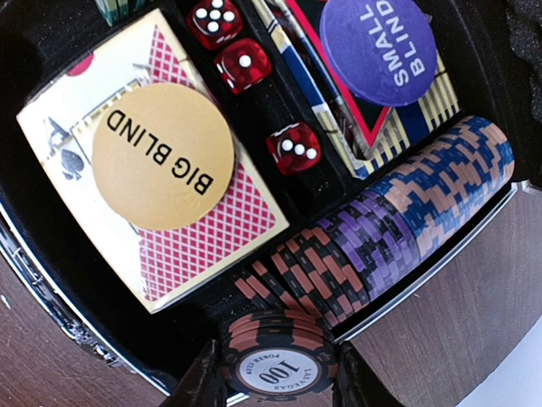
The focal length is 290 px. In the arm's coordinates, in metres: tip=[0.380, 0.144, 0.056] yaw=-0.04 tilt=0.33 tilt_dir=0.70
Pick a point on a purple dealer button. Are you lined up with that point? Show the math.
Purple dealer button: at (378, 41)
Spot straight below the gripper: (280, 355)
Error right in the image ≈ 0.036 m
Error up in the image ≈ 0.107 m
Image right, in the arm's axes = (cos(yaw), sin(yaw)) = (cos(-0.04), sin(-0.04)) = (0.999, -0.040)
Image up, in the arm's axes = (-sin(yaw), cos(yaw)) = (0.040, 0.999)
Move = error right * image right + error up * image up = 0.036 * (0.999, -0.040) + 0.107 * (0.040, 0.999) = (0.040, 0.105) m
Target = tip + move = (0.380, 0.144) + (0.040, 0.105) = (0.420, 0.249) m
Distance to move = sqrt(0.040^2 + 0.105^2) = 0.112 m
Lined up (within 0.02 m)? 0.112 >= 0.02, so no
